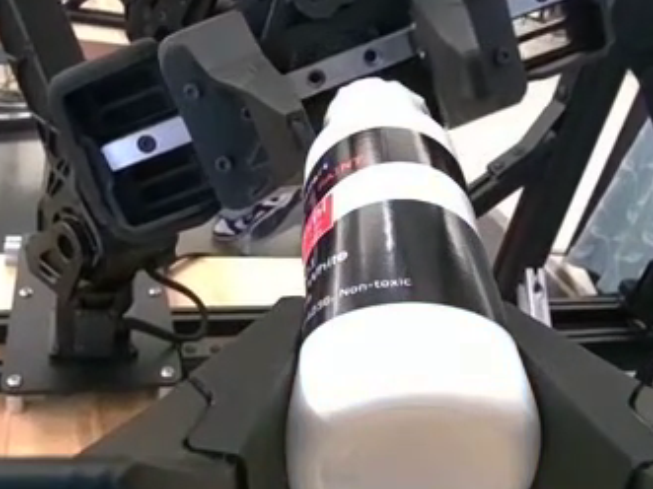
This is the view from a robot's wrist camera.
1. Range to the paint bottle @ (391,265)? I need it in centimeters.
8.9 centimeters or so.
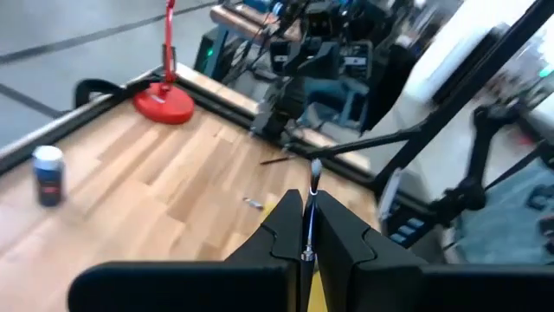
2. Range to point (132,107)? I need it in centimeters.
67.0 centimeters or so.
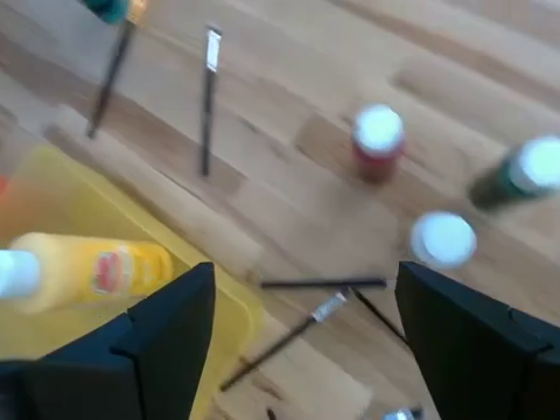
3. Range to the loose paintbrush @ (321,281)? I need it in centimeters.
32.6 centimeters or so.
